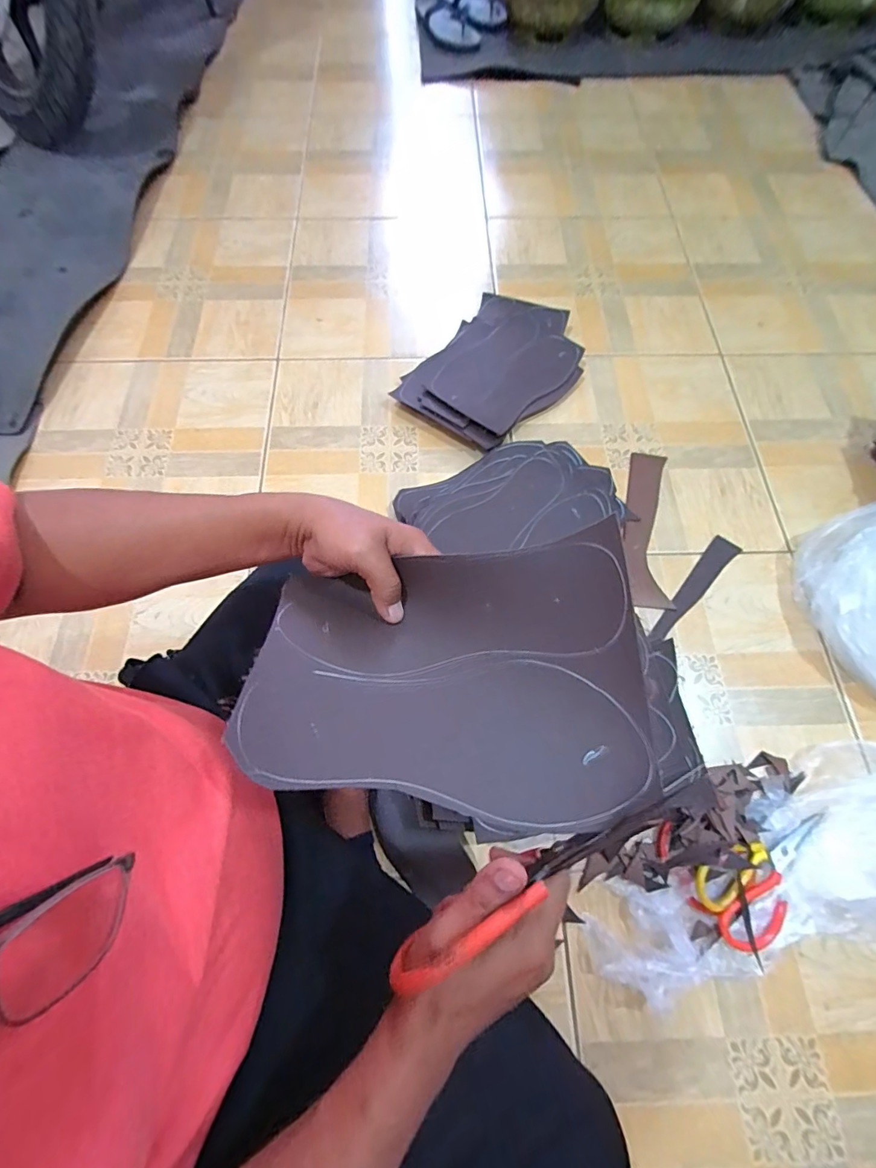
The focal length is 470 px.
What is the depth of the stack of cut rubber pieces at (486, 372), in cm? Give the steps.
Edge pixels: (564, 310), (446, 431)
Real size: about 29.3 cm
Apparent size = sqrt((564 - 446)^2 + (431 - 310)^2) = 169 px
Depth = focal length * real size / apparent size = 470 * 29.3 / 169 = 81.5 cm
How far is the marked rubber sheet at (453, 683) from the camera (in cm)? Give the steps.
Edge pixels: (224, 735), (651, 738)
Real size: about 27.7 cm
Apparent size = sqrt((651 - 224)^2 + (738 - 735)^2) = 427 px
Depth = focal length * real size / apparent size = 470 * 27.7 / 427 = 30.5 cm
